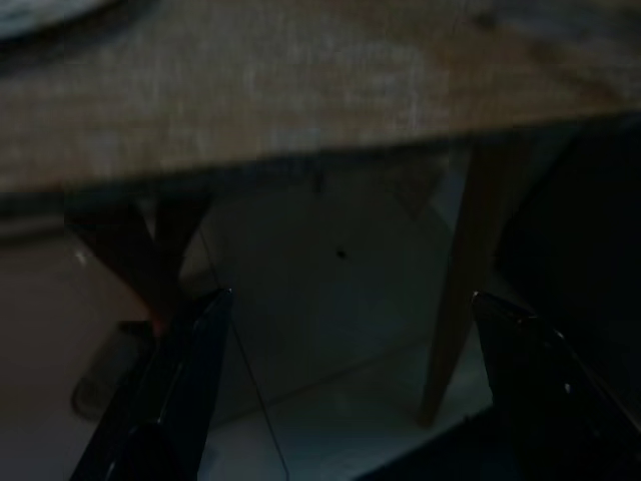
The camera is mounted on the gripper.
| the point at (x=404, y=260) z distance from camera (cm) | 89.8 |
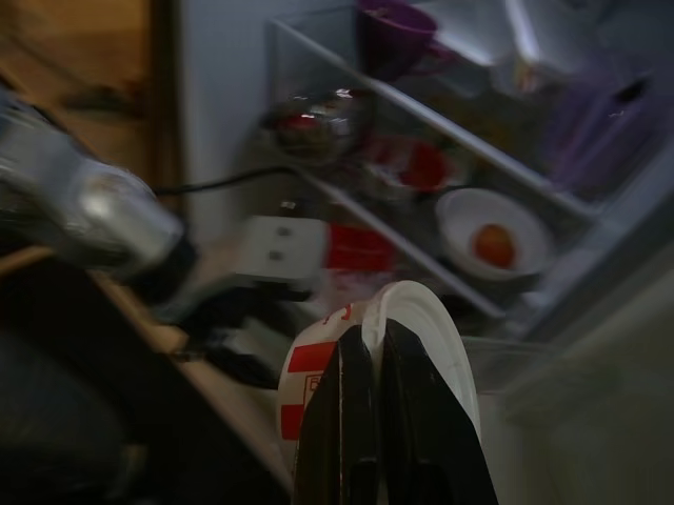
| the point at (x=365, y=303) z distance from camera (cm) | 12.3 |
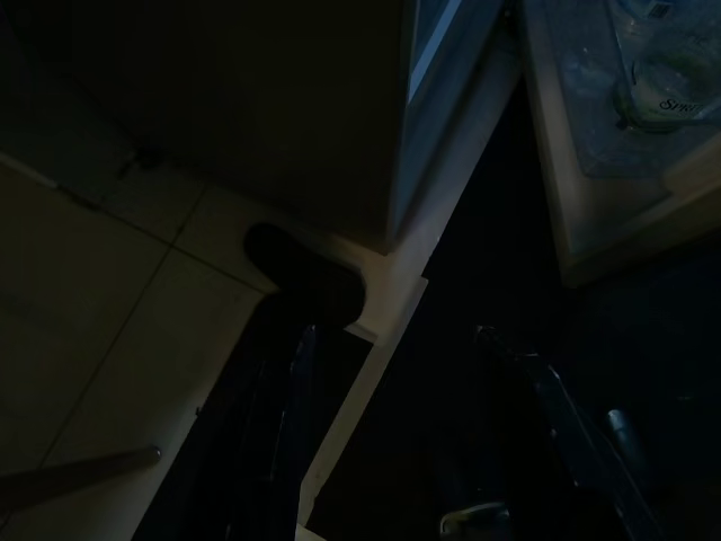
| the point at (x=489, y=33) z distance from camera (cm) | 64.0 |
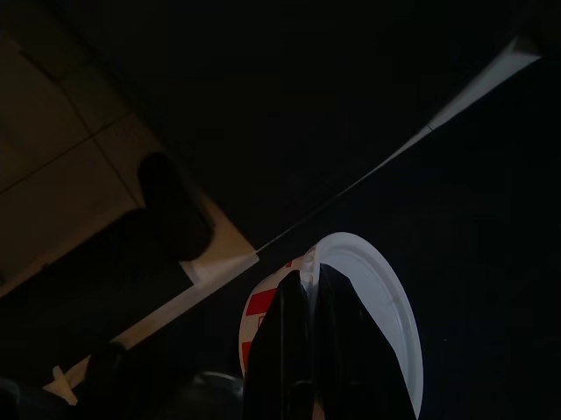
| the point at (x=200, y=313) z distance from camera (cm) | 53.5 |
